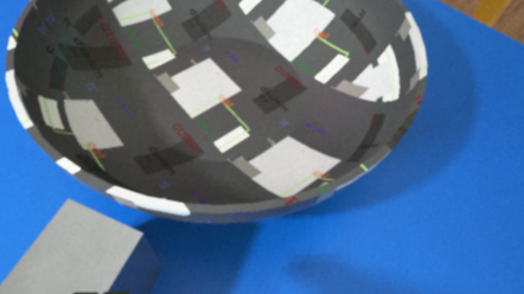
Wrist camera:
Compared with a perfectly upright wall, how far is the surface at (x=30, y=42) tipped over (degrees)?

Approx. 9°.

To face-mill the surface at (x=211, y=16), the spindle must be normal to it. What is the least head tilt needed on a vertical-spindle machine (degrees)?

Approx. 27°.

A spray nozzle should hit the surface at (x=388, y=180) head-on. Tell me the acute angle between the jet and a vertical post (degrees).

Approx. 0°.

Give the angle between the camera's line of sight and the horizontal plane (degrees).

Approx. 57°.

